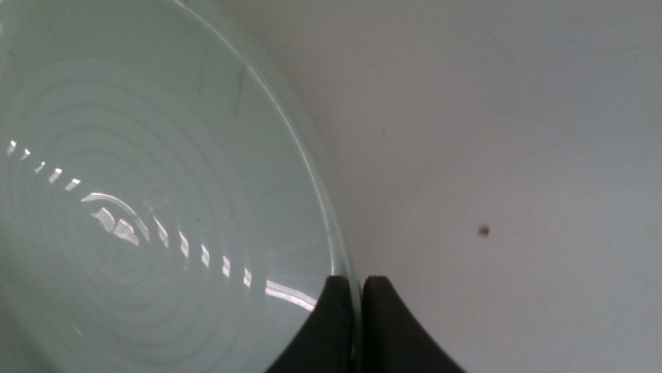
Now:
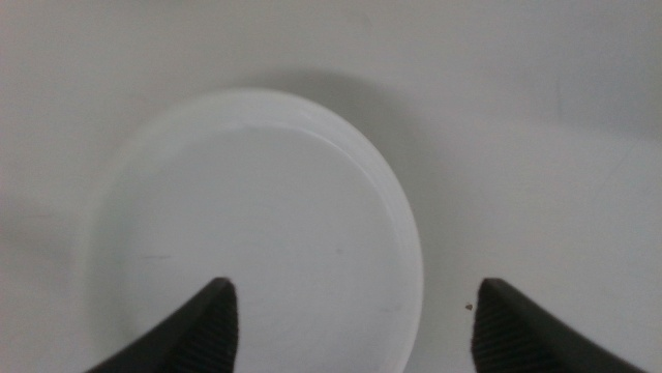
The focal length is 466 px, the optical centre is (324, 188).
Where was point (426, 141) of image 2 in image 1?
out of view
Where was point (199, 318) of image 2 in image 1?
on the gripper
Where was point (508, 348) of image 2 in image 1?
on the gripper
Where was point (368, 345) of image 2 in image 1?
hidden
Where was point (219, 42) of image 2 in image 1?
out of view
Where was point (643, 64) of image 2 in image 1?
out of view
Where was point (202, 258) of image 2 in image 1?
[64, 213]
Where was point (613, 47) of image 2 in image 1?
out of view
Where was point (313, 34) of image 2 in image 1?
out of view
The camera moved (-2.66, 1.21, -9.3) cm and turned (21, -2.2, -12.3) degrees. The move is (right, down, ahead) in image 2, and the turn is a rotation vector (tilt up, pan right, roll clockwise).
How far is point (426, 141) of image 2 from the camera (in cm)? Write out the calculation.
In image 1: out of view, so can't triangulate
Estimated depth ~ 23.3 cm
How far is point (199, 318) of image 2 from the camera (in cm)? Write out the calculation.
In image 1: it moves with the camera, so can't triangulate
Estimated depth ~ 9.3 cm
